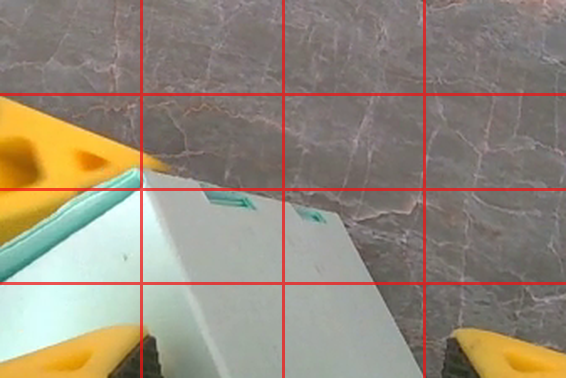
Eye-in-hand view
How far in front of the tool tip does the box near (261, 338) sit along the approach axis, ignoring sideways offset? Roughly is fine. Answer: approximately 0.01 meters
